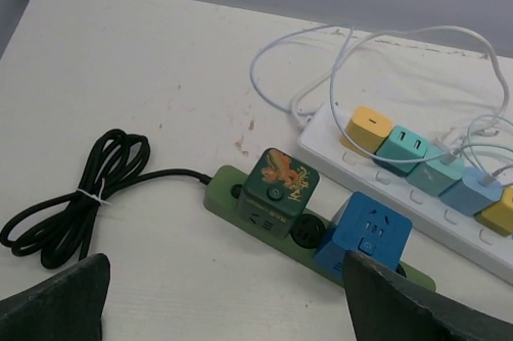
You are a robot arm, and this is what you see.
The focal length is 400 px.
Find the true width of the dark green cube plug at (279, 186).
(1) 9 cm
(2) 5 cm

(2)

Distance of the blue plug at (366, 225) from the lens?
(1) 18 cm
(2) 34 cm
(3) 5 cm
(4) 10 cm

(2)

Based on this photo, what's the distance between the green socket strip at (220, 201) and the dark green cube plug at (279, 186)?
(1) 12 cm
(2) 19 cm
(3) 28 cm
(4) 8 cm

(4)

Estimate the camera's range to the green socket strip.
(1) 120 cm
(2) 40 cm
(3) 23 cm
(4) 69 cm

(2)

